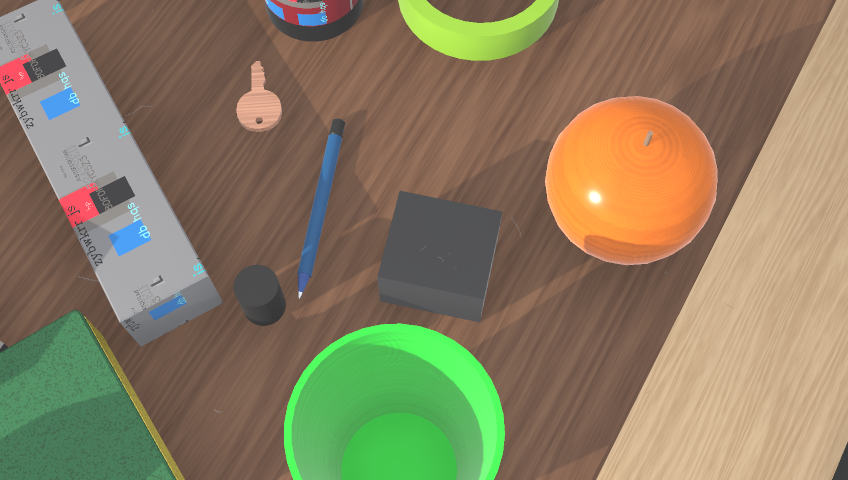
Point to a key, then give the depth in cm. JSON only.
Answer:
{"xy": [259, 104], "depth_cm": 55.7}

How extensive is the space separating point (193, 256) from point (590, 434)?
208 millimetres

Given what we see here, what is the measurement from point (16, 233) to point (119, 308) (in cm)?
9.8

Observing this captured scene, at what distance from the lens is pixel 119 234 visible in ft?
1.60

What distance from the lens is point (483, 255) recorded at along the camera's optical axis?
489 millimetres

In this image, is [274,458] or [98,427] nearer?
[98,427]

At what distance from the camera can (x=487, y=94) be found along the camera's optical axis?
0.56 meters

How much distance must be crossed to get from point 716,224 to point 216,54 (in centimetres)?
28.9

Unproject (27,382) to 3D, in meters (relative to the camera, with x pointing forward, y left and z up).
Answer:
(0.462, 0.179, -0.064)

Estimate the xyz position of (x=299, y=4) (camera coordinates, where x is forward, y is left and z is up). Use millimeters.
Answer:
(545, 67, 126)

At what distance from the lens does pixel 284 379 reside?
501 mm

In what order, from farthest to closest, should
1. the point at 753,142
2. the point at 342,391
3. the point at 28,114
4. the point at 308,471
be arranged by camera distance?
the point at 753,142
the point at 28,114
the point at 342,391
the point at 308,471

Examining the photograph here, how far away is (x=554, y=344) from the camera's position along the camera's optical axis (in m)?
0.51

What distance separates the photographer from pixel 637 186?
46.2cm

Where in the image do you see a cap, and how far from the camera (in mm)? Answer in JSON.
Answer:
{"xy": [259, 295], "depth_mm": 487}

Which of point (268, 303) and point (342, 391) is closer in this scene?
point (342, 391)

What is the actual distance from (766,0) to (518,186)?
0.622ft

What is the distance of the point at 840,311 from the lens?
1.47m

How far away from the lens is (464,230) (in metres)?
0.49
